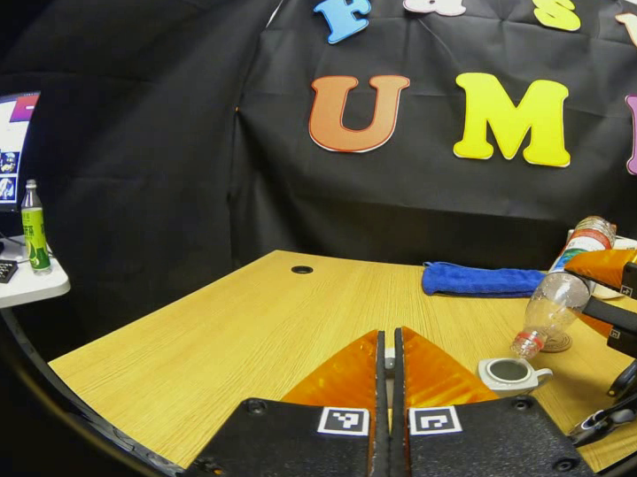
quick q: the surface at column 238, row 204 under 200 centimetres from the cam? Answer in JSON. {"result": true}
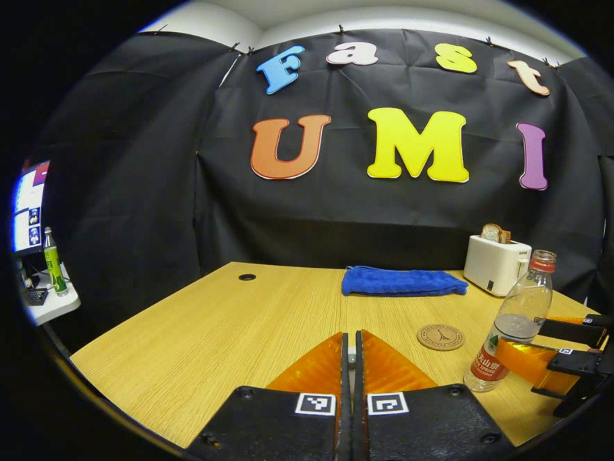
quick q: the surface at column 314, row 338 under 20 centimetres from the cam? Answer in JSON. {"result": false}
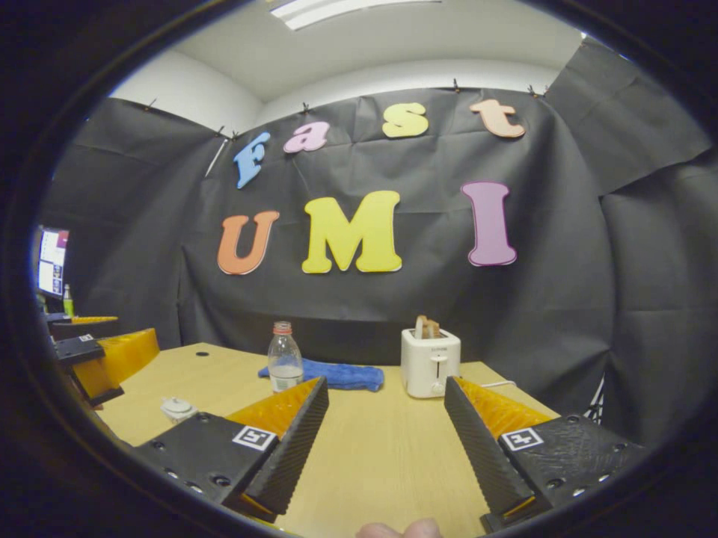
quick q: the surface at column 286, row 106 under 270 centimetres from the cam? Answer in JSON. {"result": true}
